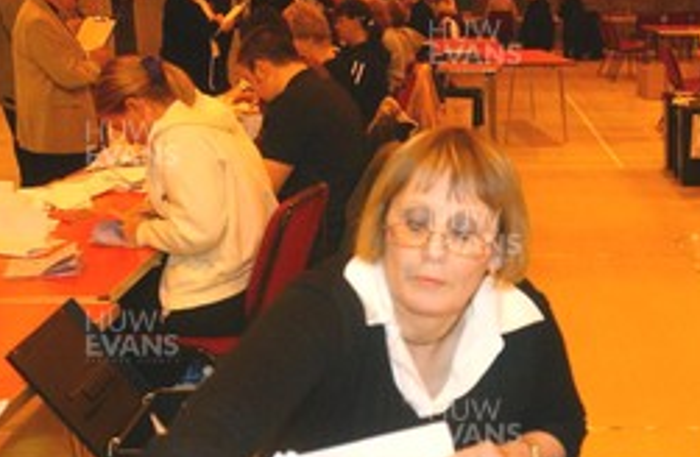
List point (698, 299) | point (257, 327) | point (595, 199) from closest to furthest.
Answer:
1. point (257, 327)
2. point (698, 299)
3. point (595, 199)

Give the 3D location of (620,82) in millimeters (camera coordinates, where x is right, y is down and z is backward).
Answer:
(3894, -2109, -16609)

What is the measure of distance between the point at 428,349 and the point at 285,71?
2.87 m

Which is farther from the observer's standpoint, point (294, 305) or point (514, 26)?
point (514, 26)

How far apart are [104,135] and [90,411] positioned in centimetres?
275

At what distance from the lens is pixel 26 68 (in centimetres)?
568

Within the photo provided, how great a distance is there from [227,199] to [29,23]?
2.50 meters

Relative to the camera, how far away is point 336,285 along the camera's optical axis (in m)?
1.91

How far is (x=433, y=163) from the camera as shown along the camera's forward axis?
6.18 feet

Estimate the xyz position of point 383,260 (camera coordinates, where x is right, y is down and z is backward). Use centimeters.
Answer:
(6, 5, -193)

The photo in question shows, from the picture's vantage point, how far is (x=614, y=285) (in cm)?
588

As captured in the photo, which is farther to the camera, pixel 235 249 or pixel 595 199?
pixel 595 199

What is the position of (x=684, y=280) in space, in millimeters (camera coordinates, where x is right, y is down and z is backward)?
(1753, 263, -5925)

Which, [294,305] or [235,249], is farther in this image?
[235,249]

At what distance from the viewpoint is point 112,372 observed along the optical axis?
9.86ft

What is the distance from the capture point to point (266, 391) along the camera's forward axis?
5.22 ft

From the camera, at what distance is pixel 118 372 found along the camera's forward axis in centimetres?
305

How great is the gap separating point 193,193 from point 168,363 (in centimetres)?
51

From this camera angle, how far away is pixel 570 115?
12.7m

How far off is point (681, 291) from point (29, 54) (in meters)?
3.31

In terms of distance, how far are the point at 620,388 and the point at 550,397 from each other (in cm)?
247

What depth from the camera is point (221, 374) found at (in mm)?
1574

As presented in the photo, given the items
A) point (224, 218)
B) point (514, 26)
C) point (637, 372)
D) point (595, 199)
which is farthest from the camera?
point (514, 26)
